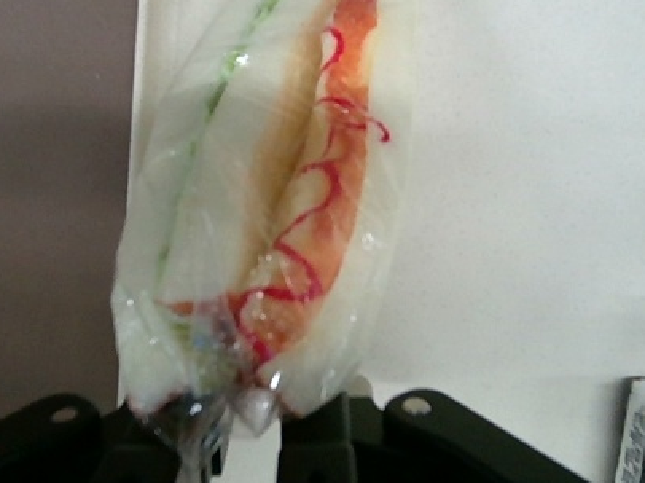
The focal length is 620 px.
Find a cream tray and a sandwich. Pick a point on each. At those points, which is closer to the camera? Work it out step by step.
Cream tray: pixel (591, 158), depth ≈ 21.7 cm
Sandwich: pixel (271, 190), depth ≈ 12.7 cm
Compare the depths: 12.7 < 21.7
Answer: sandwich
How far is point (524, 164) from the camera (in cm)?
21.8
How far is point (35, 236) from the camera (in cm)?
23.5
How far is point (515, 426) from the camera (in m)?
0.232
